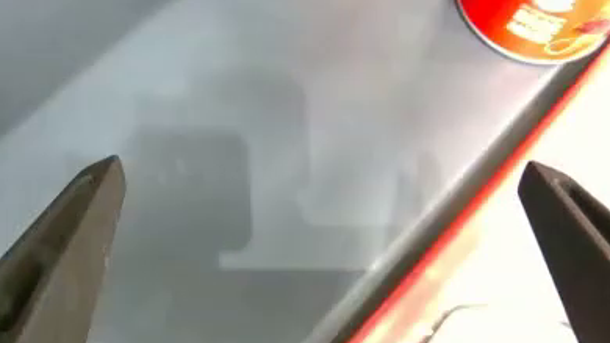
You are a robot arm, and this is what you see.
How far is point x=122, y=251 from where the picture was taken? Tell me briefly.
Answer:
Close to 0.187 m.
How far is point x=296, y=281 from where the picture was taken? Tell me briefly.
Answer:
Close to 0.185 m.
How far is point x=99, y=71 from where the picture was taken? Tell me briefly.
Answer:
Close to 0.215 m.
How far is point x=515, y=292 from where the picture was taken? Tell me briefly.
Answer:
Close to 0.202 m.
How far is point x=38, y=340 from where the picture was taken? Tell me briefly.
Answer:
Close to 0.078 m.
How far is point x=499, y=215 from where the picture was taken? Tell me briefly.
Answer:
Close to 0.204 m.
